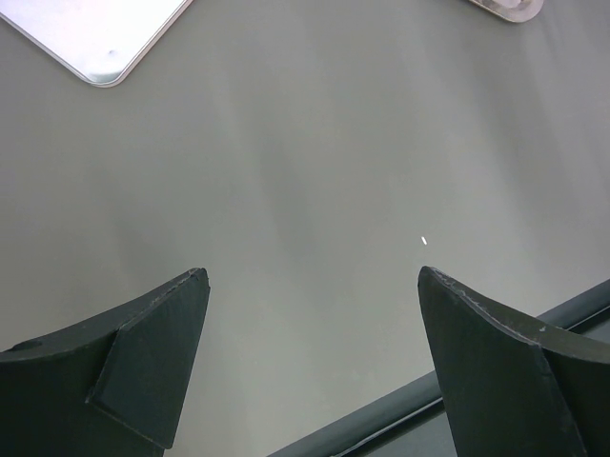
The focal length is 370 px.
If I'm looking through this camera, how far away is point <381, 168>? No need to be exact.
13 inches.
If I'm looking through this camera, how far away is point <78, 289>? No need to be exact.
11 inches.
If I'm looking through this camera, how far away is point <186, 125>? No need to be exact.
12 inches.
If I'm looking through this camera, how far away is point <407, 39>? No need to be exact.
14 inches.
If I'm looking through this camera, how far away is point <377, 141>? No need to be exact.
13 inches.
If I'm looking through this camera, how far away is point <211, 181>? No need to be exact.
12 inches.
